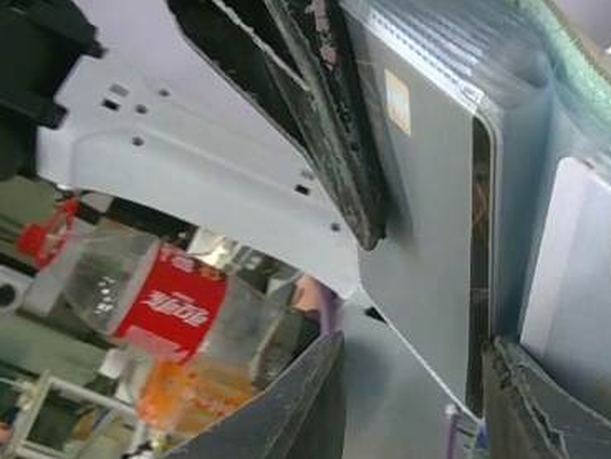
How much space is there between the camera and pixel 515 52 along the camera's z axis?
10.5 cm

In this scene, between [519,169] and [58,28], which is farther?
[58,28]

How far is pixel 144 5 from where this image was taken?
69.0 centimetres

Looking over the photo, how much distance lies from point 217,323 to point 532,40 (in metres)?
0.631

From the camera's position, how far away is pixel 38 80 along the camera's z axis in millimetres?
387

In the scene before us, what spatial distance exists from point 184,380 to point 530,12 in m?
0.743

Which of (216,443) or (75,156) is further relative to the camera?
(75,156)

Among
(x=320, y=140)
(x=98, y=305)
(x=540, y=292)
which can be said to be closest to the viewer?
(x=540, y=292)

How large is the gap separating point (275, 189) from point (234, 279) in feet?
1.159

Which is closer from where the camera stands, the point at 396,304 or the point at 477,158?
the point at 477,158

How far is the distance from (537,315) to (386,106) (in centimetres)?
4.8

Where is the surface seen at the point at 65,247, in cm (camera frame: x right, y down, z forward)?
(-21.4, 1.8, 69.5)

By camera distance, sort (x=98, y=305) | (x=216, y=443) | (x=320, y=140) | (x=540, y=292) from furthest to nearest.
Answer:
(x=98, y=305), (x=320, y=140), (x=540, y=292), (x=216, y=443)

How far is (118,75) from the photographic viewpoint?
0.398 m

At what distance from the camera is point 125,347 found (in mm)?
815

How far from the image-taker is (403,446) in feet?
1.926

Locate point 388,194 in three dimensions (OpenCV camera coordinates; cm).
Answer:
(1.8, -0.7, 15.1)

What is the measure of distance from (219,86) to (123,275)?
205mm

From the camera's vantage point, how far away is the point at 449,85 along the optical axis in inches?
4.33

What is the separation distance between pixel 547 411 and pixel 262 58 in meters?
0.114

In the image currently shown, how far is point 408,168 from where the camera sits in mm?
135

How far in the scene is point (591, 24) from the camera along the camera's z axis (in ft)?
2.091

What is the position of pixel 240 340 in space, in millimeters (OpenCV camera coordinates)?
(-65, 118, 770)
